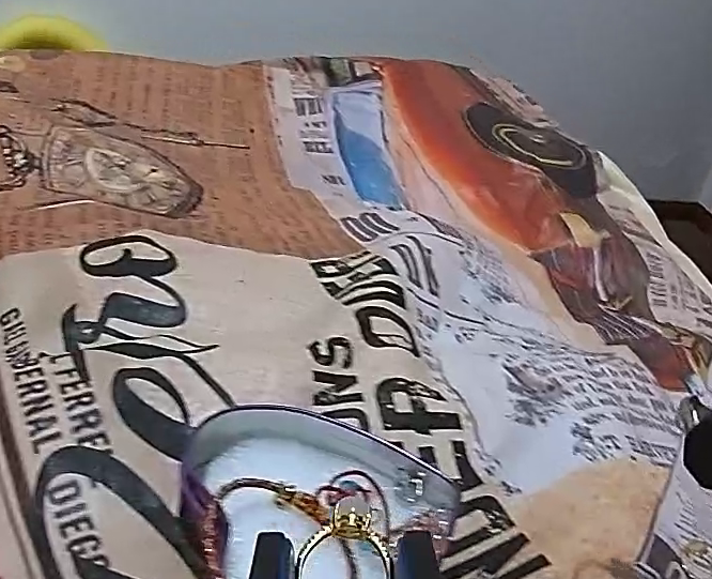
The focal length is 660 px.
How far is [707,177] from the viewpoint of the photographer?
2124mm

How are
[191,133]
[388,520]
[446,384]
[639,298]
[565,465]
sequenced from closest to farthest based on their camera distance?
[388,520] → [565,465] → [446,384] → [639,298] → [191,133]

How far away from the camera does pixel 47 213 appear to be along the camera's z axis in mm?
388

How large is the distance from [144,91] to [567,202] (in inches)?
17.10

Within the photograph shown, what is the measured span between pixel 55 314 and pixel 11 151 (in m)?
0.193

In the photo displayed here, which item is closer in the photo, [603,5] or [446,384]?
[446,384]

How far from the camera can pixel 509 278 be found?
0.479 m

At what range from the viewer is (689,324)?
541 millimetres

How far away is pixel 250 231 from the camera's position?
44.5cm

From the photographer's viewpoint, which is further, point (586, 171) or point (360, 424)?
point (586, 171)

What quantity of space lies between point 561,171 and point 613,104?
1.308m

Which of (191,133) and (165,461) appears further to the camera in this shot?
(191,133)

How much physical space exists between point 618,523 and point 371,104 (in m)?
0.560

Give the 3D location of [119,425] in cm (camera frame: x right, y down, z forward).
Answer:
(-9.5, 5.3, 24.8)

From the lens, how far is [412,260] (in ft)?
1.331

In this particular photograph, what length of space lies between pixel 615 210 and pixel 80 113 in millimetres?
535

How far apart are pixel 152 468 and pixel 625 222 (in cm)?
55.9

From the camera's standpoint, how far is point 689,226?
6.977ft

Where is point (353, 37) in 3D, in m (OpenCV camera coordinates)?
(-0.005, -0.565, 1.399)

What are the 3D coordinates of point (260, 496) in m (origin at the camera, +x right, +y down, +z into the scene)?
(-0.034, 0.073, 0.225)

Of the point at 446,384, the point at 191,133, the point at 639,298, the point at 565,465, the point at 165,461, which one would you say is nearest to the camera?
the point at 165,461

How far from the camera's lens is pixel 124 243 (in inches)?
14.54

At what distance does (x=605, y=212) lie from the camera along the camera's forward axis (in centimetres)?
64.9
